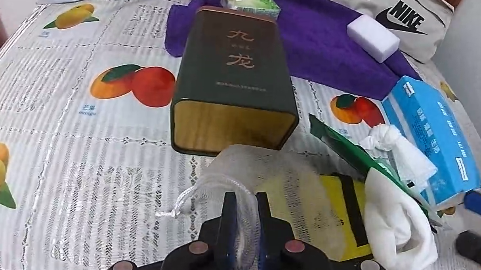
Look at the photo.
the dark green tin seen at column 236, row 84 width estimate (centimeters):
7.6
the fruit-print tablecloth seen at column 49, row 140 to the dark green tin seen at column 236, row 84 dist (centimeters):
16.0
depth to the dark green tin seen at column 236, row 84 (centimeters):
14.7
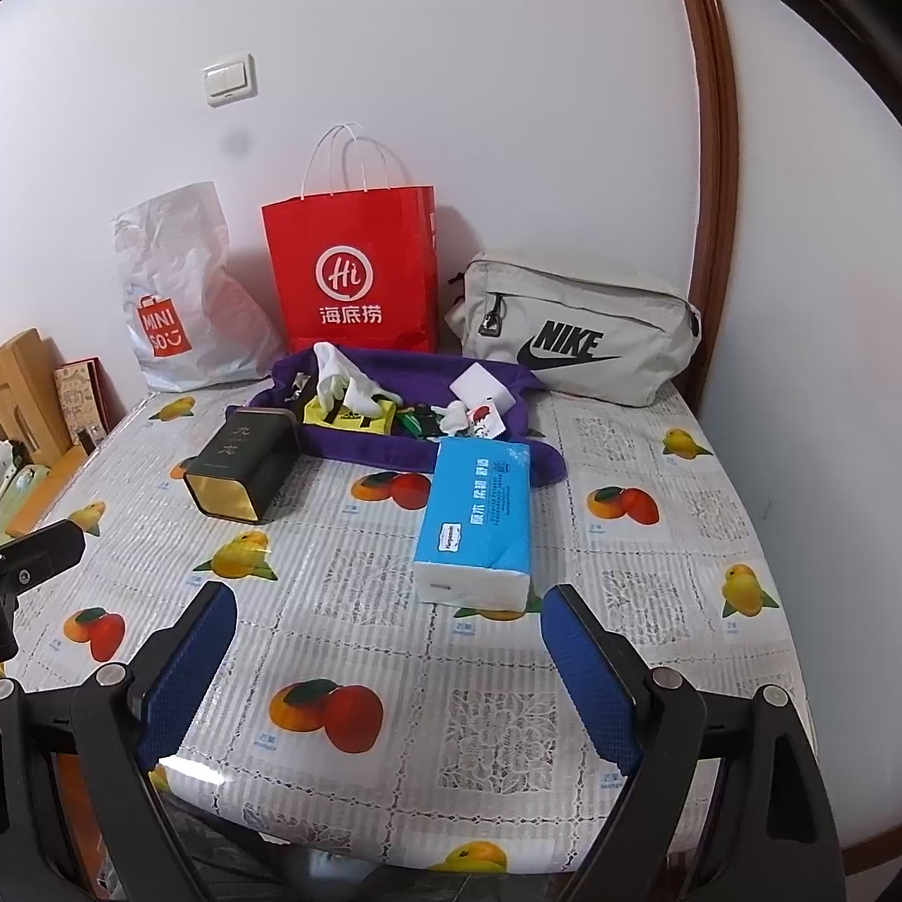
the blue tissue pack seen at column 478, row 520 width estimate (centimeters):
8.6
the black tea box seen at column 242, row 472 to the blue tissue pack seen at column 478, row 520 dist (centimeters):
22.2
depth to the blue tissue pack seen at column 478, row 520 (centimeters):
32.6
